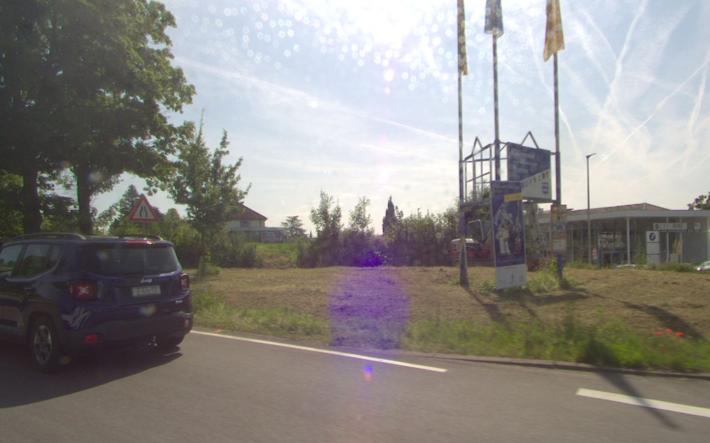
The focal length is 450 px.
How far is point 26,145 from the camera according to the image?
729 inches

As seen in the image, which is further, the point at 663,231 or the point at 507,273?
the point at 663,231

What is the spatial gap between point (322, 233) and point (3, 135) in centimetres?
1694

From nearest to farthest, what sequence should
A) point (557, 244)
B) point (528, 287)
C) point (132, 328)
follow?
point (132, 328) < point (528, 287) < point (557, 244)

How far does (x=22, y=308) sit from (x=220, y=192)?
13143mm

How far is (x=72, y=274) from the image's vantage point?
5296 mm

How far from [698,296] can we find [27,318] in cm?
1332

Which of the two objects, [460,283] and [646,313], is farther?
[460,283]

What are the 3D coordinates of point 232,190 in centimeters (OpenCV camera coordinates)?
(-537, -130, 2006)

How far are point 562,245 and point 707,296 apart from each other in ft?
15.0

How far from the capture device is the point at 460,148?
53.2ft

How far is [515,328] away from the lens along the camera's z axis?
795 cm

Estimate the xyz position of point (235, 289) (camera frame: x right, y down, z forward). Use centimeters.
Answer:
(-373, 208, 1407)

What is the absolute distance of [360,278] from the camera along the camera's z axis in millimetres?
16251

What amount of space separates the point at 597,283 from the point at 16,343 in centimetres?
1516

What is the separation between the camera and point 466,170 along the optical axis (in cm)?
1557

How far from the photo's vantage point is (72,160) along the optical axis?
63.1ft

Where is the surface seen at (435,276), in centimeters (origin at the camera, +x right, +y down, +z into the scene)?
(311, 204, 1703)

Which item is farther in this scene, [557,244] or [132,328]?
[557,244]

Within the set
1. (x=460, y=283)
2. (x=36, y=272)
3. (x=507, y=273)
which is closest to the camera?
(x=36, y=272)

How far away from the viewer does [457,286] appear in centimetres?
1555

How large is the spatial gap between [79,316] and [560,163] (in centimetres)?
1417

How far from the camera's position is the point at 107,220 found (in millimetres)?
28492
